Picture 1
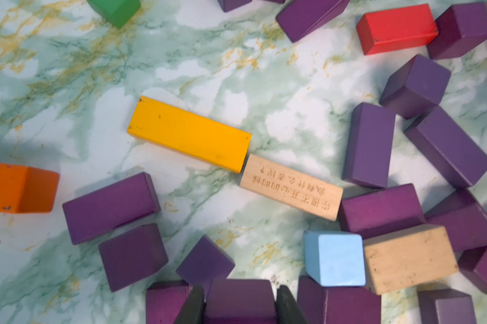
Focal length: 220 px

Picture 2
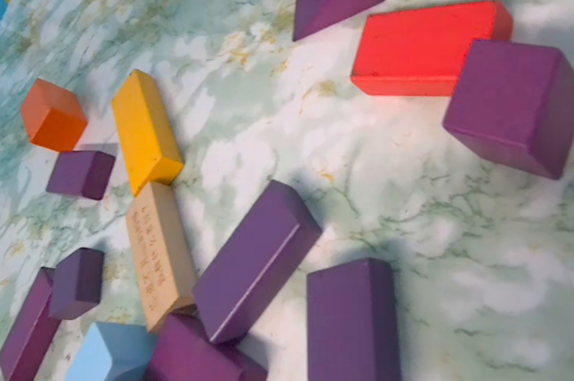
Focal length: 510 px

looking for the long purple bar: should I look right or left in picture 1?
right

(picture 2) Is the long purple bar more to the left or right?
left

